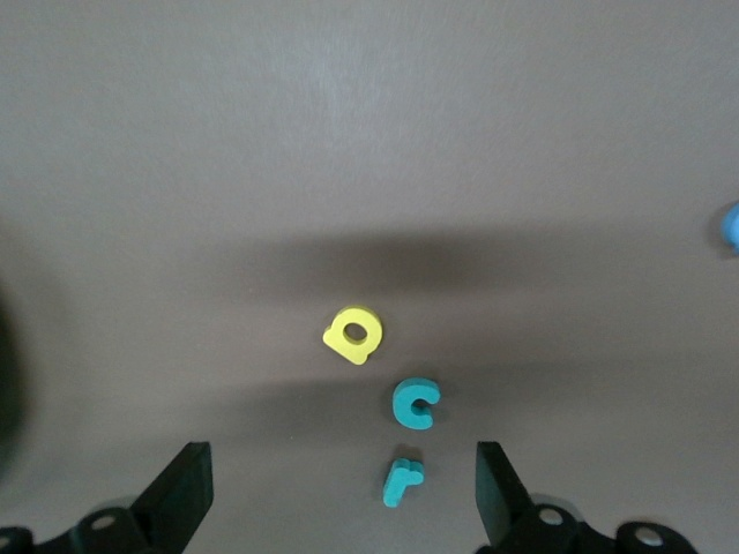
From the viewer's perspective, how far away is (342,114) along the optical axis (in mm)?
195

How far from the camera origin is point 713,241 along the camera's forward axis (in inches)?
8.09

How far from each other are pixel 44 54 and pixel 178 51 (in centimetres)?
5.8

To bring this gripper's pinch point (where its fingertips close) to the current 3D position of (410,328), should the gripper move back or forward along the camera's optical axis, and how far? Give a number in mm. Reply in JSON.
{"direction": "forward", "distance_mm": 53}

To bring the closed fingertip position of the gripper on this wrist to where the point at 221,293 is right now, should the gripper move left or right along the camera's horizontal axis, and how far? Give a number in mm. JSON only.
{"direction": "left", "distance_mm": 63}

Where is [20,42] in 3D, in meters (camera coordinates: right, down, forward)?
(-0.150, -0.102, 0.189)

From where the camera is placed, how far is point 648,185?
0.200 m

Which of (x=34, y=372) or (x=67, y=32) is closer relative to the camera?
(x=67, y=32)

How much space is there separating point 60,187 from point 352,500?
21.2 cm

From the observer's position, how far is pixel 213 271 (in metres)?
0.212

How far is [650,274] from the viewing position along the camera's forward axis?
209mm

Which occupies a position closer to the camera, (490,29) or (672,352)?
(490,29)

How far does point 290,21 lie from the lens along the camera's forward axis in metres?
0.186

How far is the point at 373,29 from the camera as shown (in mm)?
186

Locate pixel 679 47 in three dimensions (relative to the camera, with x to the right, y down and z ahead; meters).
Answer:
(0.129, -0.098, 0.186)

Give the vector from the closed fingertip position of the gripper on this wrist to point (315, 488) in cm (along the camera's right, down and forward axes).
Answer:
(-2.0, 4.9, 7.6)

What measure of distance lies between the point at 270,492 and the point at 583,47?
0.262m

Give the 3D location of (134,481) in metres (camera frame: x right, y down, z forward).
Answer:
(-0.129, 0.108, 0.240)

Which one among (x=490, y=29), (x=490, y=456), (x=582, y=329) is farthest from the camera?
(x=582, y=329)

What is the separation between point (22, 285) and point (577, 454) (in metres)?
0.292

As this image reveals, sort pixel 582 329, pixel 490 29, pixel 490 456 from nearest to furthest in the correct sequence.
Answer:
pixel 490 456
pixel 490 29
pixel 582 329

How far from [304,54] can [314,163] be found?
4.5cm

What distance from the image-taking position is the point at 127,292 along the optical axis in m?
0.215

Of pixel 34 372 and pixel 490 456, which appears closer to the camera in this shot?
pixel 490 456

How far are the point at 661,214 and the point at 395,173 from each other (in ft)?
0.403

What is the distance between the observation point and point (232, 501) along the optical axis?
0.242 meters

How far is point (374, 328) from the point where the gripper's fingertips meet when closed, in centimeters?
6.3
